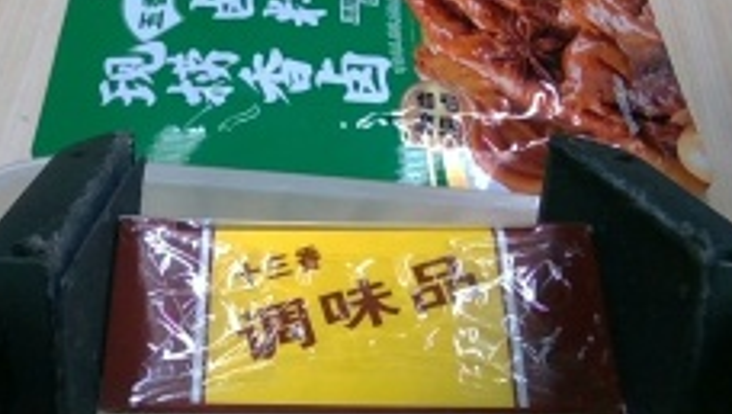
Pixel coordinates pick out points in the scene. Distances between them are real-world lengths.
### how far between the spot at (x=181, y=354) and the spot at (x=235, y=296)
1 cm

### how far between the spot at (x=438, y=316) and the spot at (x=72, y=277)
4 cm

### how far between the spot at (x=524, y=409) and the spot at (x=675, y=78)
22 cm

